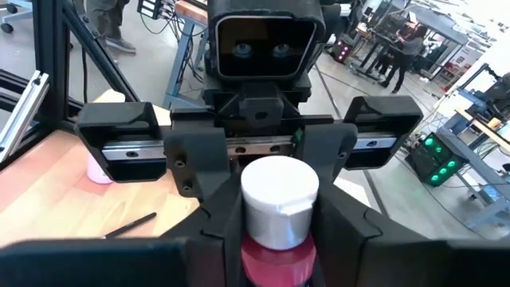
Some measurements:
<question>The white cap width (cm)? A rough figure will do. Reply in plain English.</question>
<answer>About 3 centimetres across.</answer>
<question>please estimate depth for the white cap
Give it in cm. A rough figure will do. Reply in plain English.</question>
<answer>Depth: 8 centimetres.</answer>
